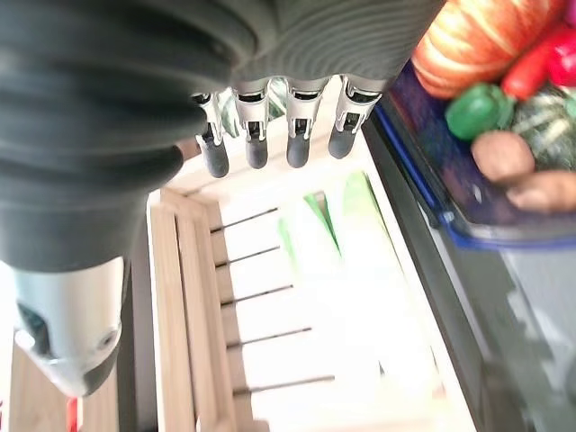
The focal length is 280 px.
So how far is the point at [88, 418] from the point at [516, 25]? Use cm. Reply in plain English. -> Measured in 3D, the distance from the point at [88, 418] to the point at [516, 25] is 77.5 centimetres.
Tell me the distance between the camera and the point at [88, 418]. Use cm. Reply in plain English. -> From where the picture was taken, the point at [88, 418] is about 37.4 centimetres away.
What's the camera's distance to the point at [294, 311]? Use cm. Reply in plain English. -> By my estimate, the point at [294, 311] is 50.5 centimetres from the camera.
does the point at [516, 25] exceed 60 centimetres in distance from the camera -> no
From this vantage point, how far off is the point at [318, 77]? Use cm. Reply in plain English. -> From where the picture was taken, the point at [318, 77] is about 9.0 centimetres away.
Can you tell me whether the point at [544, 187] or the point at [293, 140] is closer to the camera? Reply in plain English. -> Of the point at [544, 187] and the point at [293, 140], nearest the camera position is the point at [293, 140].
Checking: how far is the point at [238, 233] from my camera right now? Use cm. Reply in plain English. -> The depth at the point at [238, 233] is 58.3 centimetres.
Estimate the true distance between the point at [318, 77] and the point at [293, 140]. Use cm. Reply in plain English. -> The distance of the point at [318, 77] from the point at [293, 140] is about 8.7 centimetres.
